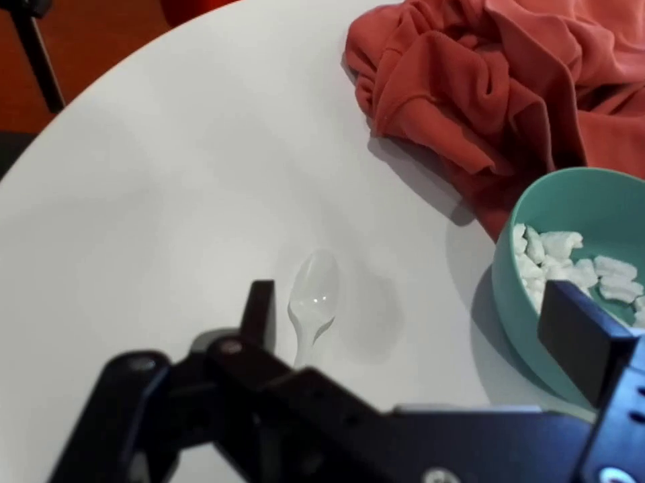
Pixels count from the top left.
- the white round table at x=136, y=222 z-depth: 32 centimeters
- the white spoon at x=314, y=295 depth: 32 centimeters
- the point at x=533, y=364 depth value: 30 centimeters
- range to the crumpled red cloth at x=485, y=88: 36 centimeters
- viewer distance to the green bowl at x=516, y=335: 30 centimeters
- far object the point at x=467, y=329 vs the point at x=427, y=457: the point at x=467, y=329
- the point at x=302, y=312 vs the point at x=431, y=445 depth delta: 23 centimeters
